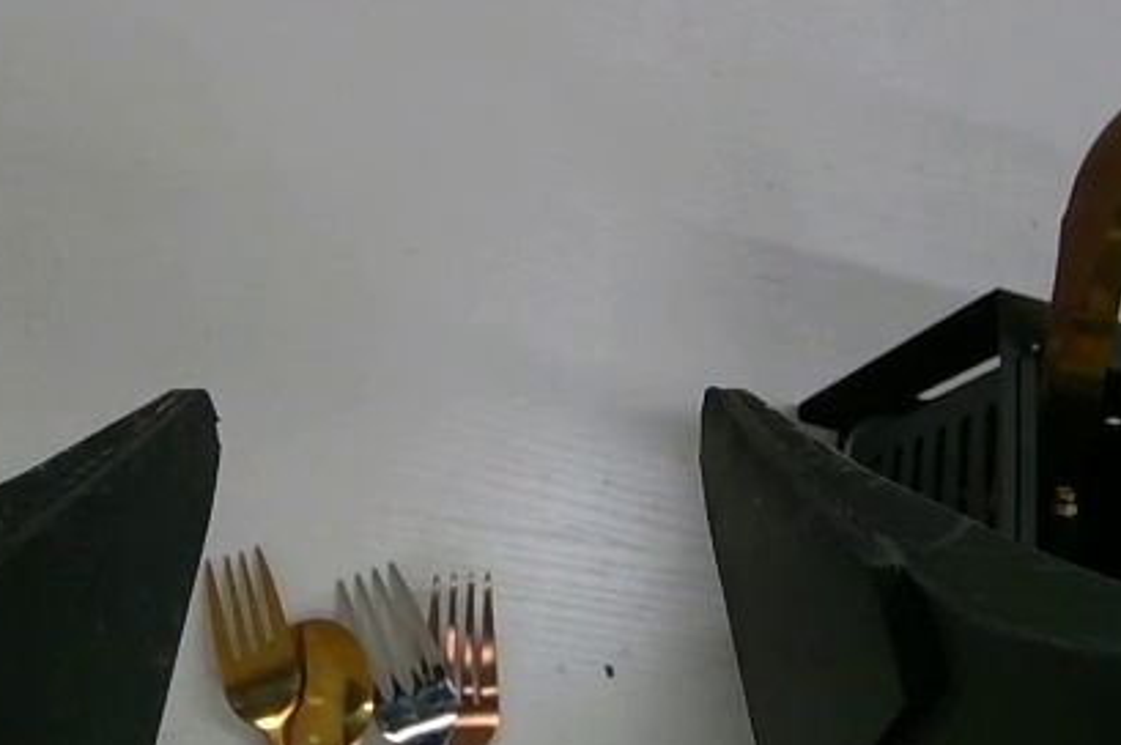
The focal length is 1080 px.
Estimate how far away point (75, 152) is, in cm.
40.3
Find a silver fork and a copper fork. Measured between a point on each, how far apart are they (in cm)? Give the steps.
Silver fork: at (415, 688), depth ≈ 34.9 cm
Copper fork: at (464, 628), depth ≈ 36.4 cm
Difference across the image ≈ 2.2 cm
Depth difference = 36.4 - 34.9 = 1.5 cm
Straight-line distance = sqrt(difference across the image^2 + depth difference^2) = sqrt(2.2^2 + 1.5^2) = 2.7 cm
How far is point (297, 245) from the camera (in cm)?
40.6
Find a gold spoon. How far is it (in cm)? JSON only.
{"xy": [335, 705], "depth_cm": 33.9}
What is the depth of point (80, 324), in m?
0.378
